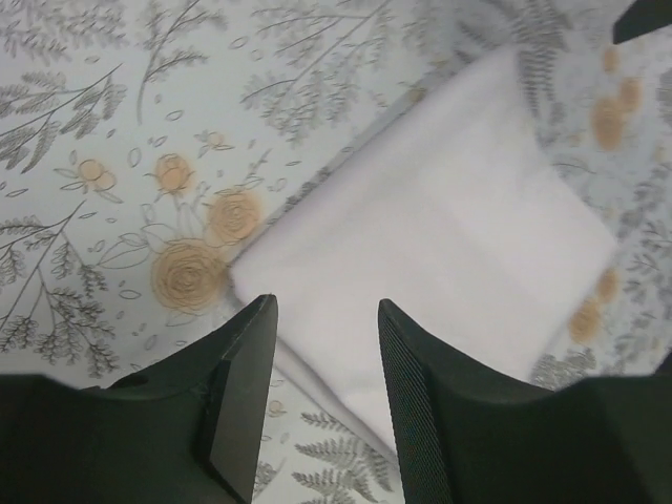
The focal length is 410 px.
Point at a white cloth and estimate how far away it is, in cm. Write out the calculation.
Location: (452, 221)
Edges: (359, 152), (532, 366)
Size in the image = sqrt((532 - 359)**2 + (366 - 152)**2) = 275 px
Real size ~ 17.8 cm
Depth = focal length * real size / size in the image = 410 * 17.8 / 275 = 26.5 cm
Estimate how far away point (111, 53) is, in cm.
20.4
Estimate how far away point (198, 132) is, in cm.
22.2
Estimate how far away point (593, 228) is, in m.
0.308
